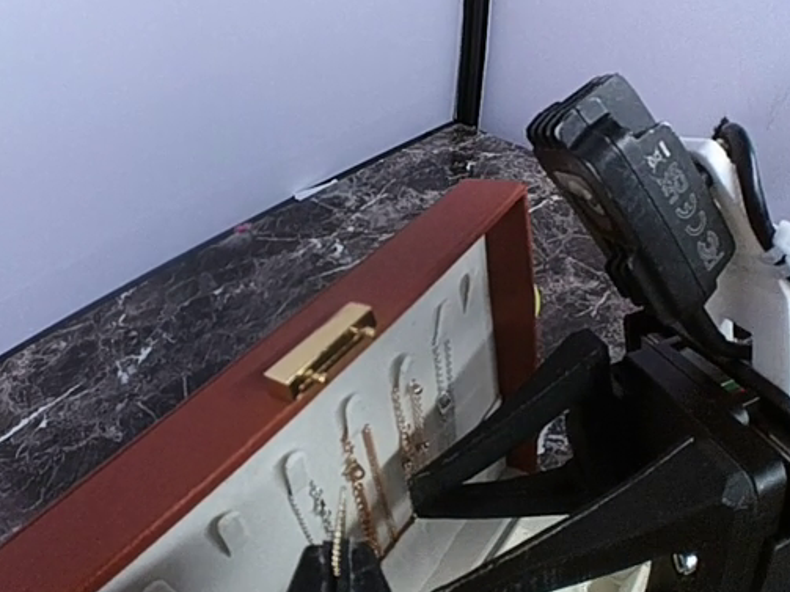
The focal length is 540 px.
[request] Do you know how wide the gold clasp is (cm)?
[reply] Maybe 1.1 cm.
